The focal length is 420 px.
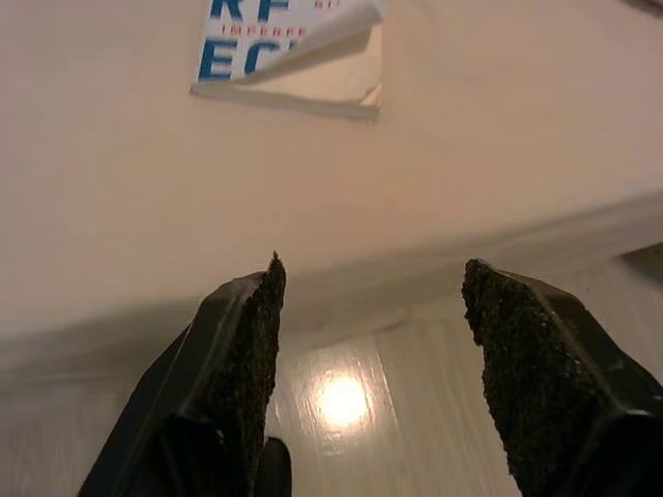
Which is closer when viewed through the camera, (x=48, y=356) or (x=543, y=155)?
(x=48, y=356)

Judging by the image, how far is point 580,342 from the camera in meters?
0.067

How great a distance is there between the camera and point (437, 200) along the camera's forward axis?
0.252m

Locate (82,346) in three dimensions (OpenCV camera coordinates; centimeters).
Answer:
(-13.8, 5.7, 22.7)

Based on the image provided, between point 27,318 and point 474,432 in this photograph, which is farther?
point 474,432

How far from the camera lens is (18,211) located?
0.212m

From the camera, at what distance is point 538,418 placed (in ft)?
0.233

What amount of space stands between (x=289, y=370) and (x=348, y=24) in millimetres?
503

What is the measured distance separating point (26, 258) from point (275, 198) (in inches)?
5.08

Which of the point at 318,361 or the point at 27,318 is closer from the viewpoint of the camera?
the point at 27,318

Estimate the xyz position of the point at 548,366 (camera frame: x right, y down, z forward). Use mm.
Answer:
(36, 21, 69)

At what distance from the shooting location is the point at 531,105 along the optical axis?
10.95 inches

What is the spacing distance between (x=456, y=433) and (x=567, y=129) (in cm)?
49.9

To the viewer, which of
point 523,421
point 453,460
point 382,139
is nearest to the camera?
point 523,421

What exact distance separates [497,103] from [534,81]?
0.034 meters

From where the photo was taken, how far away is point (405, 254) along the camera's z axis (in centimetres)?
24.7

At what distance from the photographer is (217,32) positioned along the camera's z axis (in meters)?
0.245

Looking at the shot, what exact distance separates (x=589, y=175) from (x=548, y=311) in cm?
24.4

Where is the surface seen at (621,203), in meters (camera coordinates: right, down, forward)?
(0.188, -0.025, 0.273)

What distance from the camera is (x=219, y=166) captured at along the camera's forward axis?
0.233 m

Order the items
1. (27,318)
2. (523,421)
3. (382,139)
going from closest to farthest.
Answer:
(523,421)
(27,318)
(382,139)

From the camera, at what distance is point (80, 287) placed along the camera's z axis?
21.1 cm

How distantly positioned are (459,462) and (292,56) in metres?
0.601
